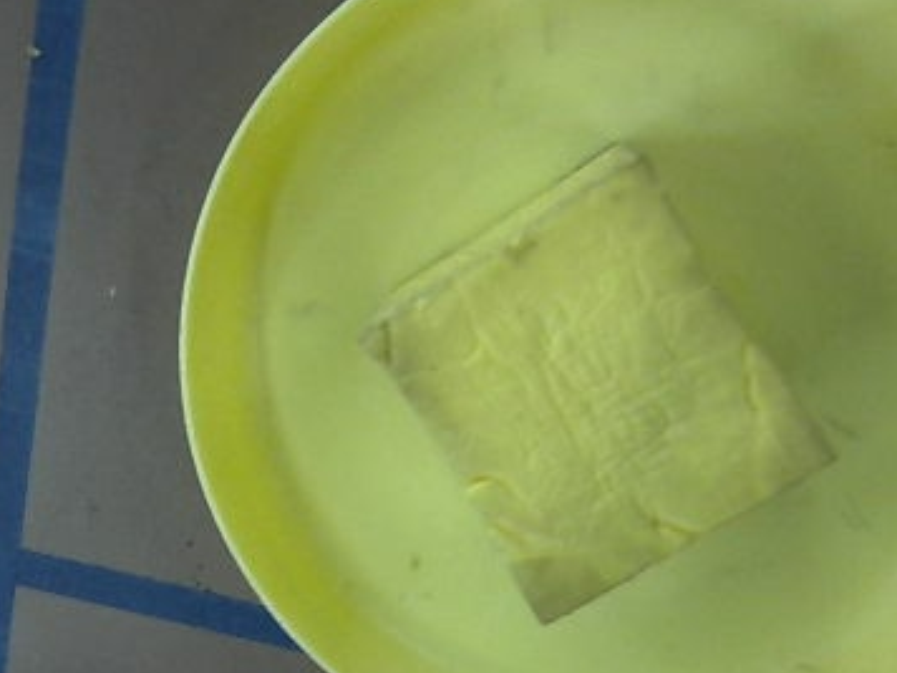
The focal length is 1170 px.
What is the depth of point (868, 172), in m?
0.238
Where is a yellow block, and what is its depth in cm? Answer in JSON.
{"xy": [598, 384], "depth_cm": 19.6}
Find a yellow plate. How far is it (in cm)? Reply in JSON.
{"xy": [328, 147], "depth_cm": 24.4}
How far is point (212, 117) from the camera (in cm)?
25.0
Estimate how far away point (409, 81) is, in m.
0.240
